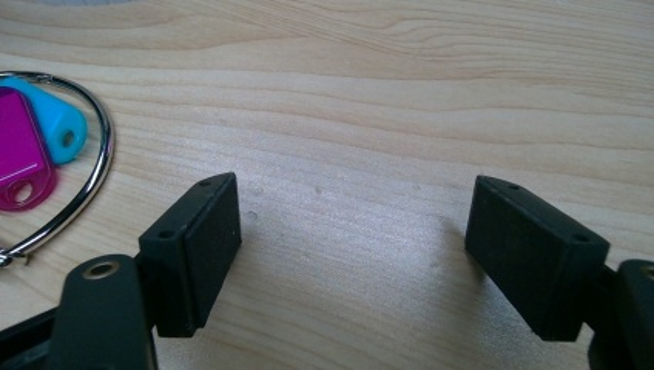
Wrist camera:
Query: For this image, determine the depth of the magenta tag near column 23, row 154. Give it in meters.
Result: 0.110 m
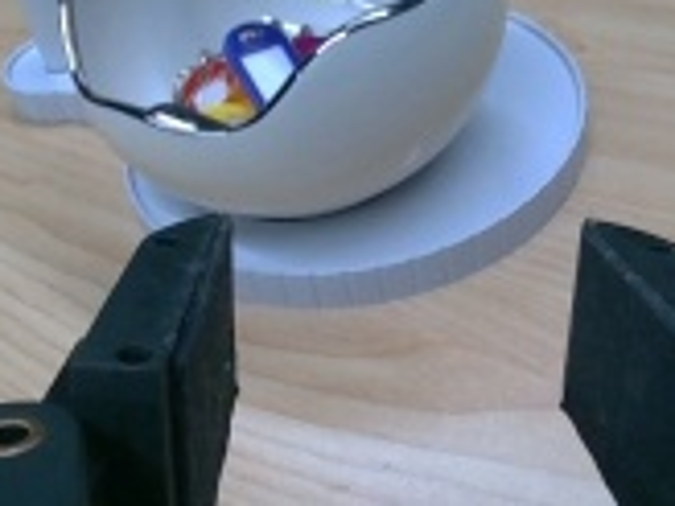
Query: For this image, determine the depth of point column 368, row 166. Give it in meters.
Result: 0.246 m
